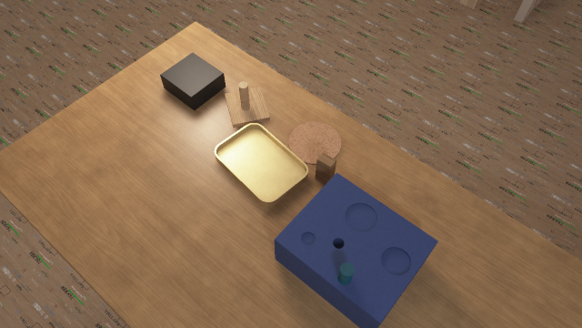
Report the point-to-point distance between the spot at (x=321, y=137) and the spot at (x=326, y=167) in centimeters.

12

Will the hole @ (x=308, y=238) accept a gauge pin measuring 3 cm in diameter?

no

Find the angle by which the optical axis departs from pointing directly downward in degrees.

34

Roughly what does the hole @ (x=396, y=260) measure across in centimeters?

4

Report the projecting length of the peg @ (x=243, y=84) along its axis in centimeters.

7

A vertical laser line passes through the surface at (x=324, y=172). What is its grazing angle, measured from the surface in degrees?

0

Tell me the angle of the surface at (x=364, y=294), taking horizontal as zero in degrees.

0

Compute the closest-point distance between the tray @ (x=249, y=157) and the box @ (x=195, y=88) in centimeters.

11

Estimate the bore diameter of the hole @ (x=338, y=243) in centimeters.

2

